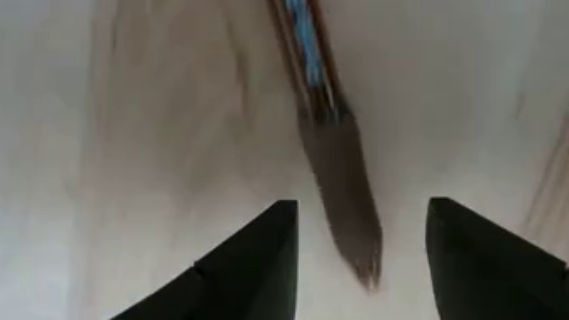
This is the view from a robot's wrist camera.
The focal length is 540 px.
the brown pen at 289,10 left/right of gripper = left
